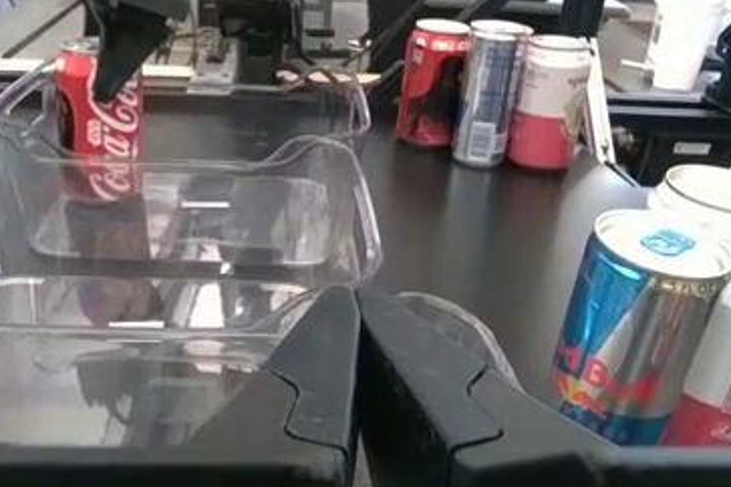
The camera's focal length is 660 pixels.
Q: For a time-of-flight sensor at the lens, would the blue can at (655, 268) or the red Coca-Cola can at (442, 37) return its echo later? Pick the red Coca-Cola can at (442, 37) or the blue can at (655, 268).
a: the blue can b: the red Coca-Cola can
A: b: the red Coca-Cola can
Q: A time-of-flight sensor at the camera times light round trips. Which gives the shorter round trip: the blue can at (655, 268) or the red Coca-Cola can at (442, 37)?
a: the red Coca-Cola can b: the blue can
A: b: the blue can
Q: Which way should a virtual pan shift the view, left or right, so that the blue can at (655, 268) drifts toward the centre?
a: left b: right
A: b: right
